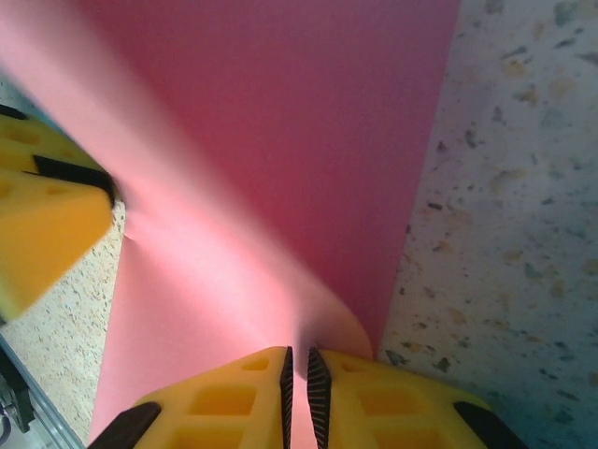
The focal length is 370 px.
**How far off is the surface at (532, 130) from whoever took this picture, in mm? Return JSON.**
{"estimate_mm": 52}

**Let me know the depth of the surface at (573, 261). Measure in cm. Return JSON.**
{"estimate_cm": 5}

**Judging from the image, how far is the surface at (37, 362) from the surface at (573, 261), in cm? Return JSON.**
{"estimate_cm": 34}

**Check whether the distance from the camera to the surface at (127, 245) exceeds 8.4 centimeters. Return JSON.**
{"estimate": true}

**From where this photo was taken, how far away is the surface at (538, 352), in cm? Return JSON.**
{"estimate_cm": 6}

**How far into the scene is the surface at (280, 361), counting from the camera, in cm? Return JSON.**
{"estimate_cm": 8}

